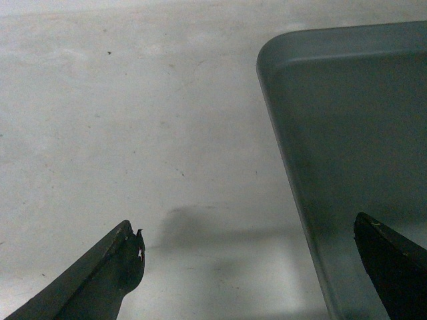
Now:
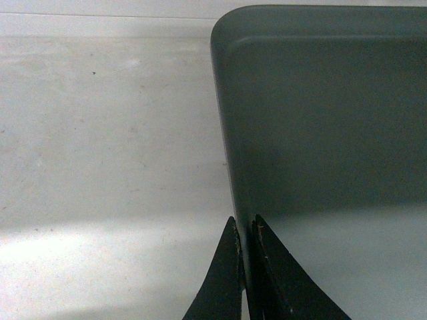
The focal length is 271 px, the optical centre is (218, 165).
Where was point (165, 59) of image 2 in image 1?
[197, 28]
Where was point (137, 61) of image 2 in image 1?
[161, 34]
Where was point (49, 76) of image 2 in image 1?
[55, 61]
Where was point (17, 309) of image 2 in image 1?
out of view
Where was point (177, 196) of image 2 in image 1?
[232, 218]
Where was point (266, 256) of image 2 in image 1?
on the gripper
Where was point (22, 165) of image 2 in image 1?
[24, 180]
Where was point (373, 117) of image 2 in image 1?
out of view
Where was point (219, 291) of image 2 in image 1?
on the gripper
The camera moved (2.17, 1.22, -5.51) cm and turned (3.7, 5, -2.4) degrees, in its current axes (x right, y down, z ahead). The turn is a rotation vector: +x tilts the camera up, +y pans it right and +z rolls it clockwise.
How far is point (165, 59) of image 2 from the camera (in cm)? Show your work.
Same point in image 1: (197, 28)
Lens distortion: small
With the camera's turn undone = (197, 28) rotated by (-3.7, -5, 2.4) degrees = (179, 47)
Shift in x = 179 - 165 = 14 px
Pixels from centre = 179 - 218 = -39 px
Depth = (focal length × move right - pixels from centre × move ahead) / shift = (271 × 2.17 - (-39) × (-5.51)) / 14 = (588.07 - 214.89) / 14 = 373.18 / 14 = 26.7 cm
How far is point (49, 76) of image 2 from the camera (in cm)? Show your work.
Same point in image 1: (55, 61)
Lens distortion: small
With the camera's turn undone = (55, 61) rotated by (-3.7, -5, 2.4) degrees = (30, 68)
Shift in x = 30 - 49 = -19 px
Pixels from centre = 30 - 218 = -188 px
Depth = (focal length × move right - pixels from centre × move ahead) / shift = (271 × 2.17 - (-188) × (-5.51)) / (-19) = (588.07 - 1035.88) / (-19) = -447.81 / (-19) = 23.6 cm
